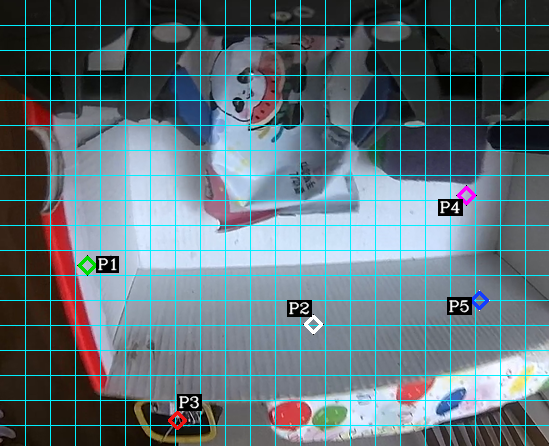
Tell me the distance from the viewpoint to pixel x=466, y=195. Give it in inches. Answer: 9.6 inches or so.
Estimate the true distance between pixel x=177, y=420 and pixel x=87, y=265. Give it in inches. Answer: 43.1 inches or so.
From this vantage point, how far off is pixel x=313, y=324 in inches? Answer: It's roughly 7.7 inches from the lens.
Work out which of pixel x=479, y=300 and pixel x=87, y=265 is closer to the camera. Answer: Pixel x=87, y=265 is closest.
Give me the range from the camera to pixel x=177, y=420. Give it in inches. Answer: Pixel x=177, y=420 sits about 40.2 inches away.
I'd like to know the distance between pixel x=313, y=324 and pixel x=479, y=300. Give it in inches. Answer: 4.4 inches or so.
